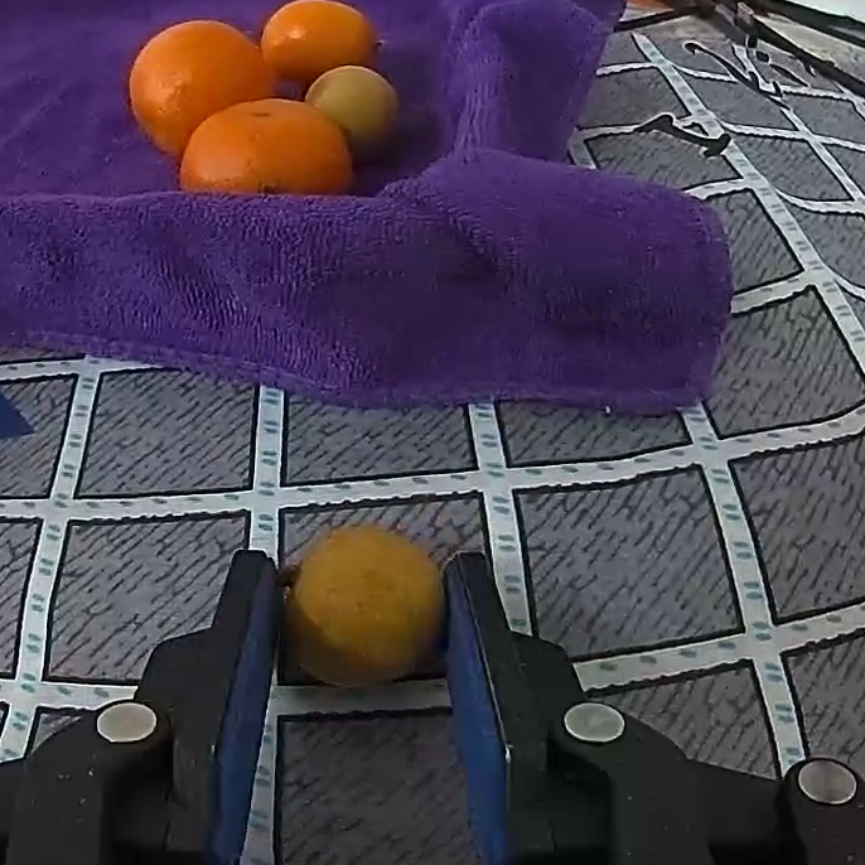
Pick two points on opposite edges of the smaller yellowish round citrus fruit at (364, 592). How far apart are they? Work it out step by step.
True span ≈ 2.5 cm
Opposite edges: (364, 523), (364, 685)
Span in the image = 685 − 523 = 162 px
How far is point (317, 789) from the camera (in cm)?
10.7
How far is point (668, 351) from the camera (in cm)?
14.2
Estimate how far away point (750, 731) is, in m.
0.104
